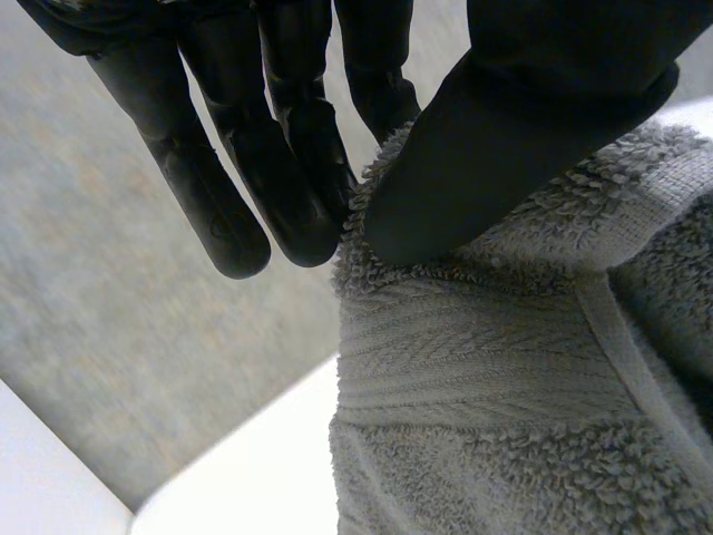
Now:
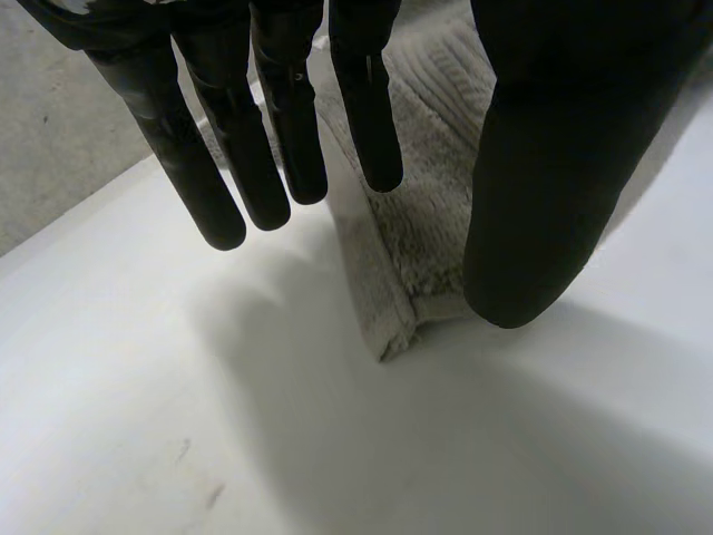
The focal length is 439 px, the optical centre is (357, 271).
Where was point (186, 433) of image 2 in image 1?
out of view
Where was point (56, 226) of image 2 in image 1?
[280, 411]
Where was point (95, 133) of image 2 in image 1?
[310, 331]
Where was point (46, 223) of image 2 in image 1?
[270, 401]
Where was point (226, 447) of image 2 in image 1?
out of view
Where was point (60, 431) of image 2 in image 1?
out of view
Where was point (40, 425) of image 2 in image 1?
out of view
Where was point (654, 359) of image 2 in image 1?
out of view
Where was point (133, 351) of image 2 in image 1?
out of view
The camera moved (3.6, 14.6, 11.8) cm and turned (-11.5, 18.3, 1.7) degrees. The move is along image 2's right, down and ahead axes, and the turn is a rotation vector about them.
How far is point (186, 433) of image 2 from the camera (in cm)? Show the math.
Match in image 1: out of view, so can't triangulate
Depth by eye ≈ 13.6 cm
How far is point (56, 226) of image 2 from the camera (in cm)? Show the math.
Match in image 1: (280, 411)
Lens distortion: small
Corrected for the turn = (280, 411) rotated by (11.5, -18.3, -1.7) degrees = (132, 333)
Parallax in y = 333 - 226 = 107 px
Pixels from centre = 333 - 271 = 62 px
Depth = (focal length * move down - pixels from centre * move ahead) / parallax = (439 * 14.6 - 62 * 11.8) / 107 = (6409.4 - 731.6) / 107 = 5677.8 / 107 = 53.1 cm
